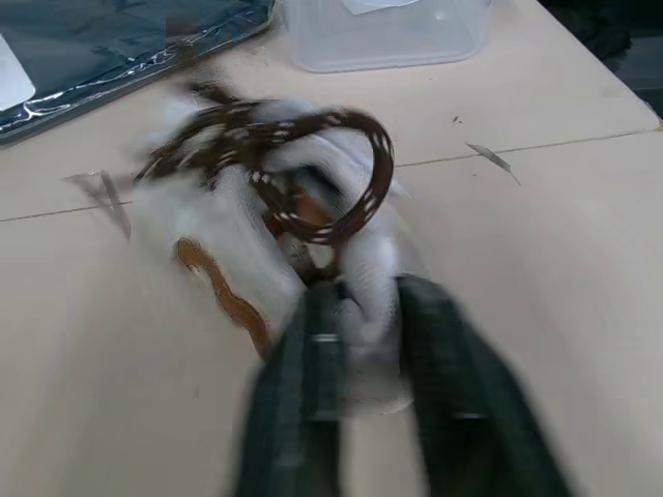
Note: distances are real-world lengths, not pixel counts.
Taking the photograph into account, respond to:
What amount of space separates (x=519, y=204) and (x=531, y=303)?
5.0 centimetres

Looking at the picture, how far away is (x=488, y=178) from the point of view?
0.600 feet

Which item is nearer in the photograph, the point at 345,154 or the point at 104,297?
the point at 345,154

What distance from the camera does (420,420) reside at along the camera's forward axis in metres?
0.07

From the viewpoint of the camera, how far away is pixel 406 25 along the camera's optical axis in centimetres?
22.7

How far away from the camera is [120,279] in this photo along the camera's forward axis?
17.0 cm

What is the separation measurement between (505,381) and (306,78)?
0.22 meters

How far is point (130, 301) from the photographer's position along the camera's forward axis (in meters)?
0.16

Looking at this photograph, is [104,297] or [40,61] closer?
[104,297]

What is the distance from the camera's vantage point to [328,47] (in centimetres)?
23.0

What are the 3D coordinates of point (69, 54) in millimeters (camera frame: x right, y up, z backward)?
(-169, 132, -264)

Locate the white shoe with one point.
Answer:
(270,207)

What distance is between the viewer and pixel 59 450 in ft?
0.42

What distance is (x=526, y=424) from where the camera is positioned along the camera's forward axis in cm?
6.2

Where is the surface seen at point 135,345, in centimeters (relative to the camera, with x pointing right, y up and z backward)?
(-7.1, -3.4, -15.0)

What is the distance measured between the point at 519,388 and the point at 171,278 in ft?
0.46

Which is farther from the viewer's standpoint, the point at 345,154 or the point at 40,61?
the point at 40,61

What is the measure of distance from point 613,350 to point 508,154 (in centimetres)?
10.1
